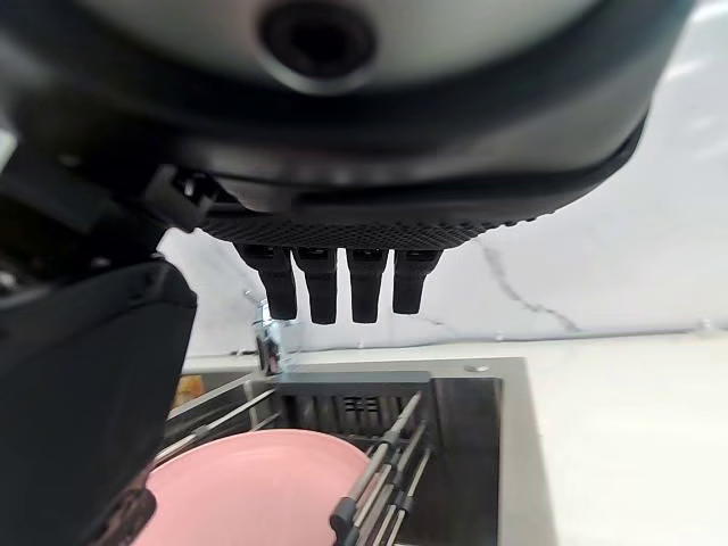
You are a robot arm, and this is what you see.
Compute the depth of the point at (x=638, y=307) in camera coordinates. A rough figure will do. Around 16in.
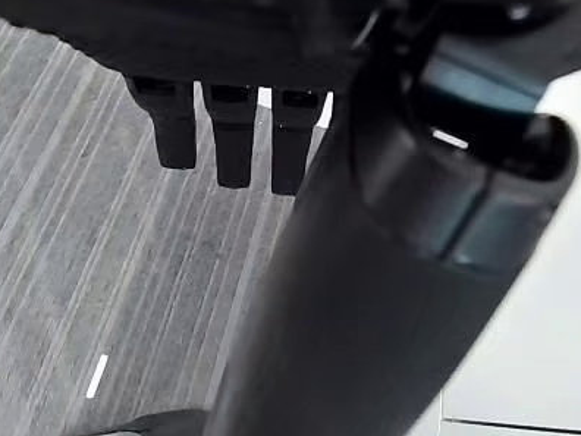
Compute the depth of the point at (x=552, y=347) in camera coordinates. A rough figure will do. Around 16in.
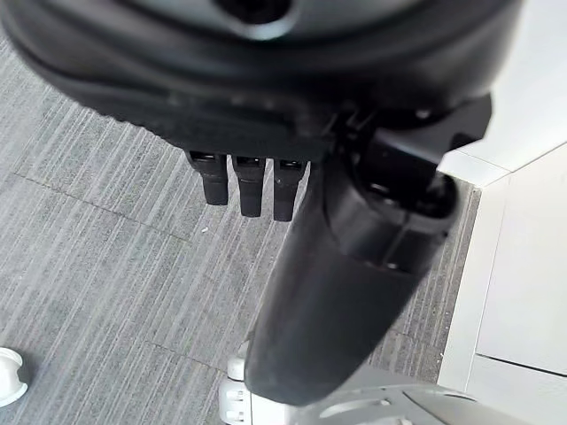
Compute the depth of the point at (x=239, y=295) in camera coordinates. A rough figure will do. Around 26in.
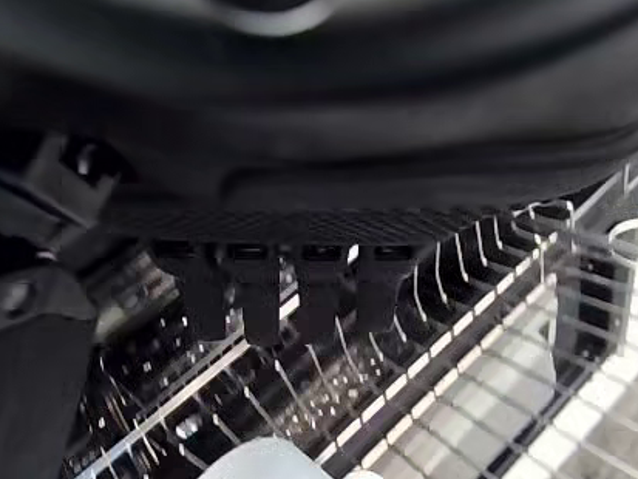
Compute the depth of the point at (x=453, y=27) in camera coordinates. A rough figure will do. Around 2in.
